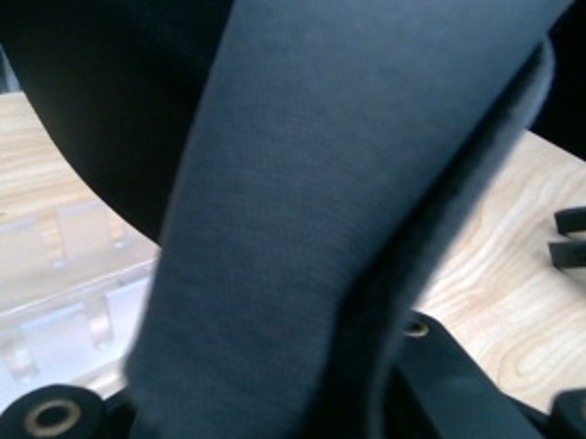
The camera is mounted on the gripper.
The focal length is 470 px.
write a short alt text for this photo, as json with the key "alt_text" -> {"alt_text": "close-up from a gripper camera with a big piece of fabric blocking much of the view of a table"}
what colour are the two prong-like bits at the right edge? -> black
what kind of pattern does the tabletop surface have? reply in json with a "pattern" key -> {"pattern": "wood grain"}
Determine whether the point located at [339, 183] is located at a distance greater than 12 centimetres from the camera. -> no
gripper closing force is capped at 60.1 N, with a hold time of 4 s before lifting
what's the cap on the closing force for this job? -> 60.1 N
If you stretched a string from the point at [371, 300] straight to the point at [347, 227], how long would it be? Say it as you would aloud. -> one centimetre
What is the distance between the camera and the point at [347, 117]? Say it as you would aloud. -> six centimetres
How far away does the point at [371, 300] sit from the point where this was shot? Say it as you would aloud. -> seven centimetres
